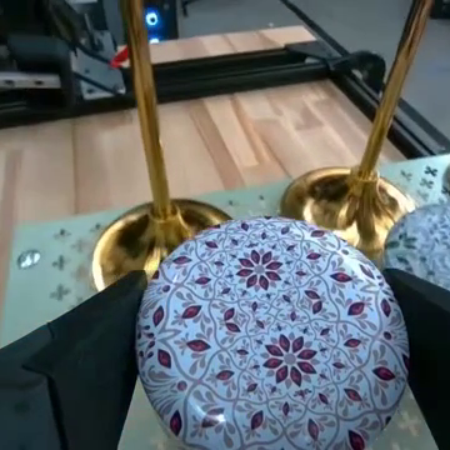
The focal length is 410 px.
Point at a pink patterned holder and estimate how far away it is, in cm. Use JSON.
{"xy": [275, 348], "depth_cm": 8.3}
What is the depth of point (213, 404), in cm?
7.7
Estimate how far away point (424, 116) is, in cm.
206.0
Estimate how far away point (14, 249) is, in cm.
18.0
